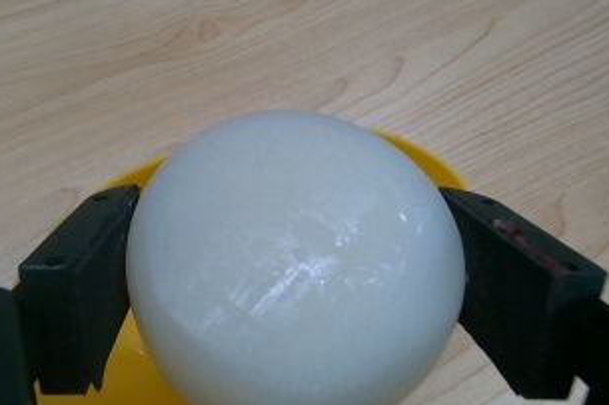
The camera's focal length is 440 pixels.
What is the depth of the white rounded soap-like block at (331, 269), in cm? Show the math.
Physical size ≈ 6.2 cm
Endpoints: (128, 269), (462, 269)
Size in pixels = 462 - 128 = 334 px
Depth = focal length * physical size / size in pixels = 440 * 6.2 / 334 = 8.2 cm
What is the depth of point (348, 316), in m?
0.071
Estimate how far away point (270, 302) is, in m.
0.071
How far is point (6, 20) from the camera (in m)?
0.219
